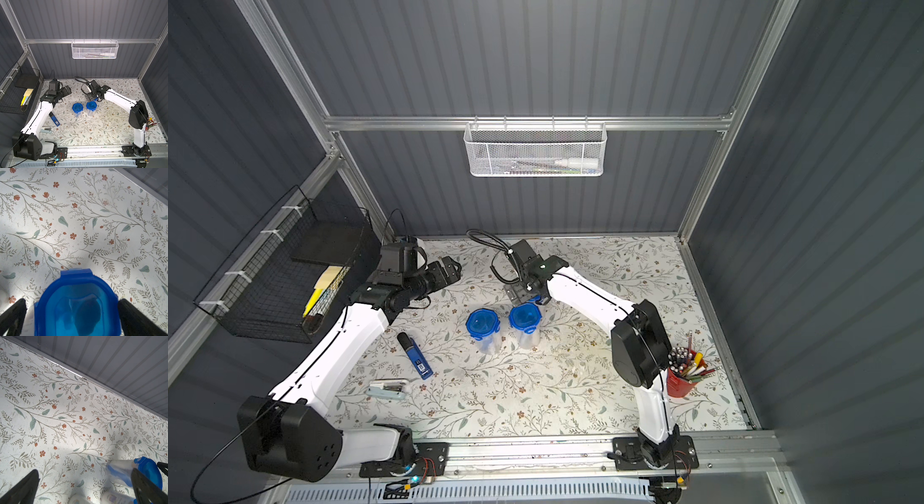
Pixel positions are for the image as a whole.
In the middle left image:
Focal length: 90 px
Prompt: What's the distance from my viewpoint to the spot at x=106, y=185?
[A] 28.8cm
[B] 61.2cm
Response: A

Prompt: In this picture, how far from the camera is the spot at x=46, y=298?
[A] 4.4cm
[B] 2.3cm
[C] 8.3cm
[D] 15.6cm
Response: C

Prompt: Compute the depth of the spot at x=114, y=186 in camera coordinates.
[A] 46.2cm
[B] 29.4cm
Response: B

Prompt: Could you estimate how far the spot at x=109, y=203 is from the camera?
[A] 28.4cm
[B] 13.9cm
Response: A

